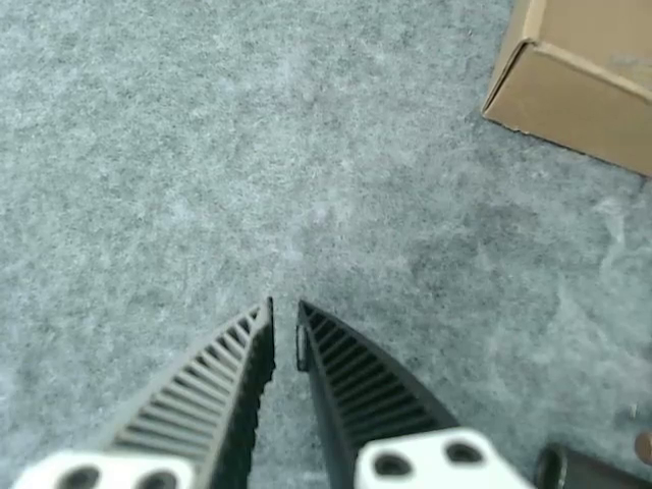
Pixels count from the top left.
What is the distance between the surface at [396, 225] and the surface at [11, 444], measured point to point, in m? Reply in plain English.

The Euclidean distance from the surface at [396, 225] to the surface at [11, 444] measures 0.145m.

What distance is there between the surface at [11, 69] and the surface at [12, 77], in m? Reply in plain English.

The distance separating the surface at [11, 69] and the surface at [12, 77] is roughly 0.005m.

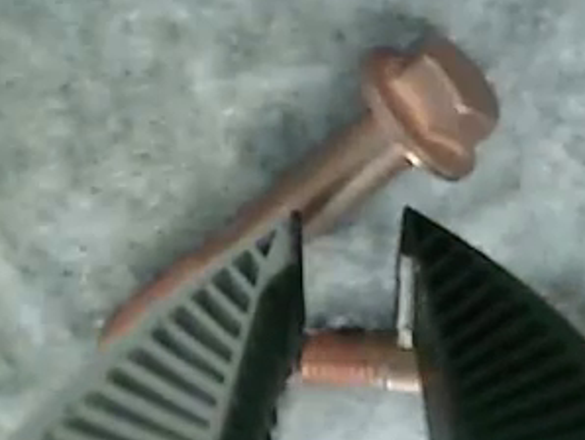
What is the distance between the surface at [478, 177] and the surface at [179, 270], measured point to point, in m? Reply in plain English.

The Euclidean distance from the surface at [478, 177] to the surface at [179, 270] measures 0.048m.

What distance is there between the surface at [140, 97] and the surface at [513, 22], in m? Reply in plain English.

The distance separating the surface at [140, 97] and the surface at [513, 22] is roughly 0.055m.

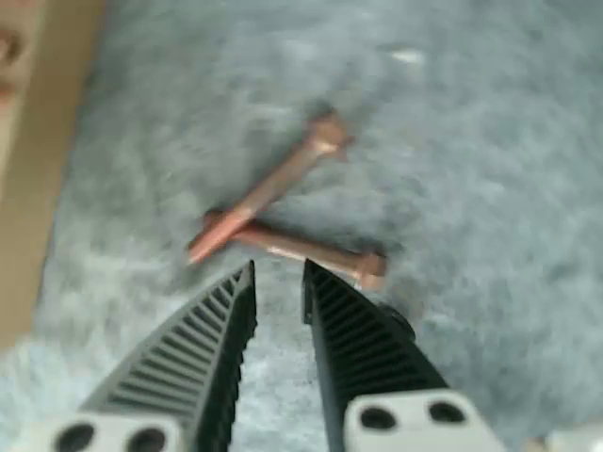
What is the distance between the surface at [383, 428] and the surface at [455, 77], measured point to point, in m? Reply in plain English.

The Euclidean distance from the surface at [383, 428] to the surface at [455, 77] measures 0.119m.

What distance is there between the surface at [155, 348] and the surface at [189, 419], in m? Reply in plain English.

The distance separating the surface at [155, 348] and the surface at [189, 419] is roughly 0.022m.

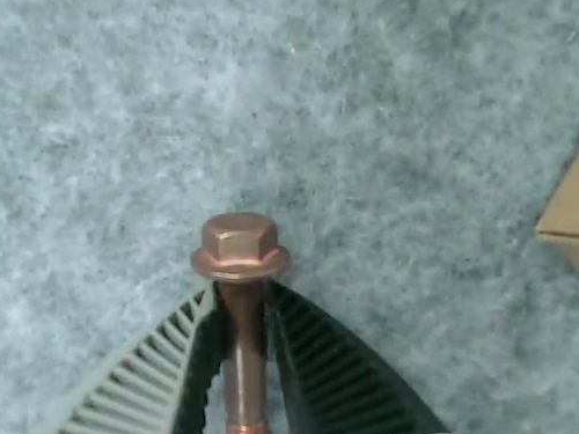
What is the distance between the surface at [446, 317] and the surface at [514, 380], measured point to point, in m? Reply in plain English.

The Euclidean distance from the surface at [446, 317] to the surface at [514, 380] measures 0.024m.

What distance is there between the surface at [336, 235] and the surface at [567, 259], in m? Reply in plain English.

The distance separating the surface at [336, 235] and the surface at [567, 259] is roughly 0.060m.

